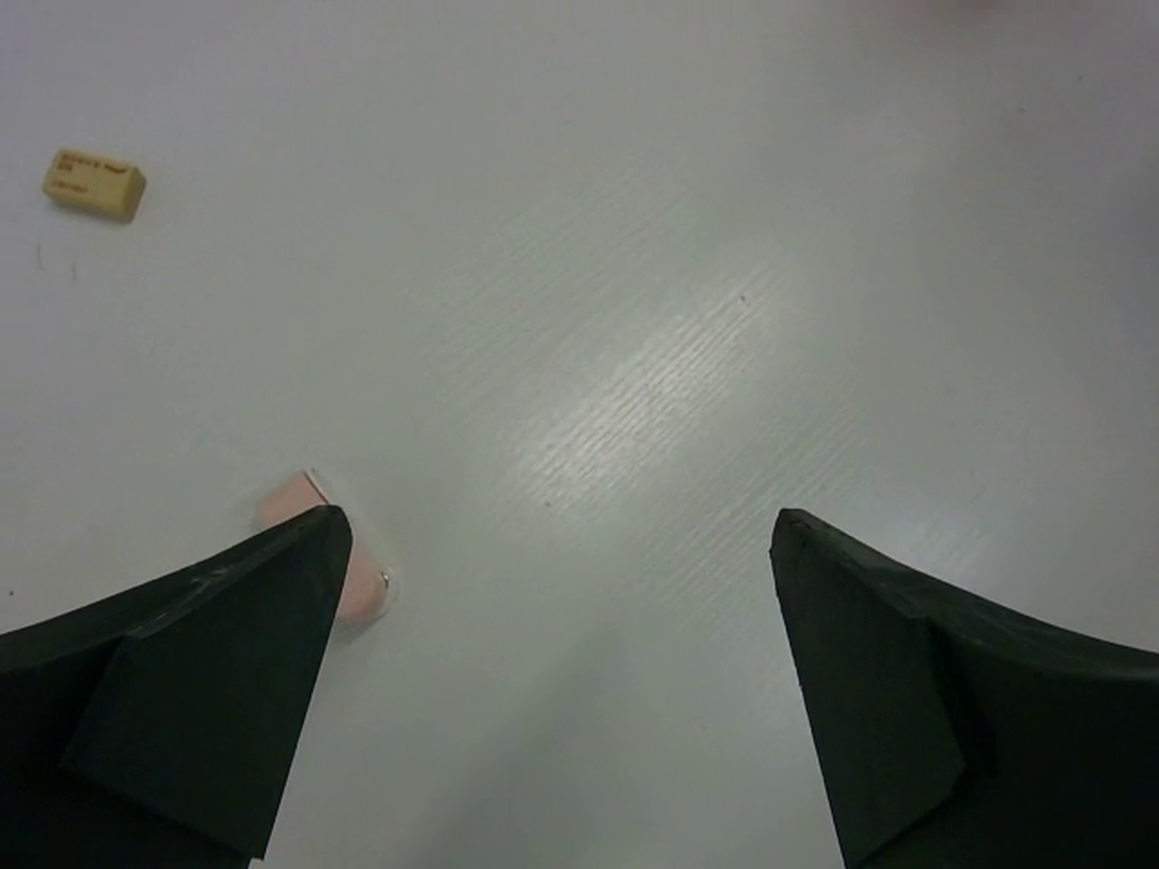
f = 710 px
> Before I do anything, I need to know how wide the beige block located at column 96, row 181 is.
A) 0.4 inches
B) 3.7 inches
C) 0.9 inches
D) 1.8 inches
C
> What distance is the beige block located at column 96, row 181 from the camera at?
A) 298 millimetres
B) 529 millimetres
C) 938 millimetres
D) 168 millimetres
A
